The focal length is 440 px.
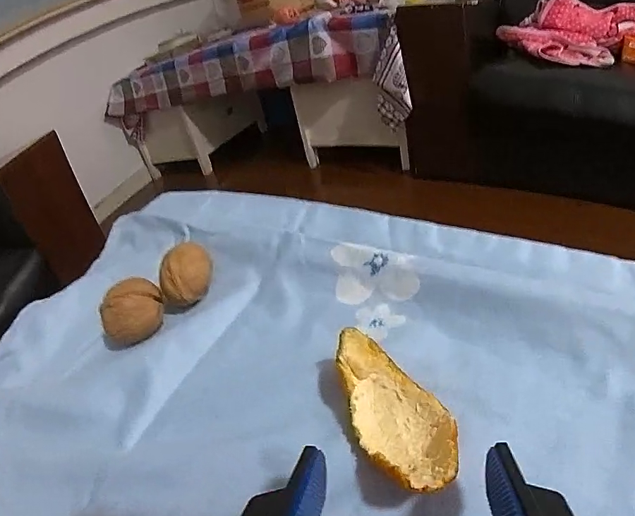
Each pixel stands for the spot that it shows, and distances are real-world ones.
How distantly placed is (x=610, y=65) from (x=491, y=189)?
1.703 ft

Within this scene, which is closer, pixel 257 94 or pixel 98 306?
pixel 98 306

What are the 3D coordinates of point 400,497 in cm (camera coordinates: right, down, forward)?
(2.5, 7.9, 12.6)

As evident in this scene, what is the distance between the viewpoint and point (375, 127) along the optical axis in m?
1.318

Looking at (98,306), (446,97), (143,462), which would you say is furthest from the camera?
(446,97)

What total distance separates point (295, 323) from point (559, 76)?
3.415 feet

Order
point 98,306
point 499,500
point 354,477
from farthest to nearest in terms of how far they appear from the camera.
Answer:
point 98,306, point 354,477, point 499,500

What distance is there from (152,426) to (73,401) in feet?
0.216

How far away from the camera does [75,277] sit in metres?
0.973

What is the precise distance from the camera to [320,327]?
0.647 ft

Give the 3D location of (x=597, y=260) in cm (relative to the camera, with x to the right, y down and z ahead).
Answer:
(12.5, -0.4, 16.8)

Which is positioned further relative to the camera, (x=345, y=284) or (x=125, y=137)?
(x=125, y=137)

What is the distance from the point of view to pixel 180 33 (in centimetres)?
190.2

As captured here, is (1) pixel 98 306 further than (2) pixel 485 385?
Yes

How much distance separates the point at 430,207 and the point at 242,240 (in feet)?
3.239

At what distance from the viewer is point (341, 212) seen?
24.1 cm

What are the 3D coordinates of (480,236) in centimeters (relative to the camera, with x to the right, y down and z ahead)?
(7.7, -1.2, 19.8)

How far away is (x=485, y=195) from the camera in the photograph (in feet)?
3.786

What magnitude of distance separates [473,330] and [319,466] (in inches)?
3.58

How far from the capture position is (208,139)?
177.6 cm

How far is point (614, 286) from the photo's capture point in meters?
0.155

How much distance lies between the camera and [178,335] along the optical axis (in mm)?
220

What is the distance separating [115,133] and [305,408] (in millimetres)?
1969
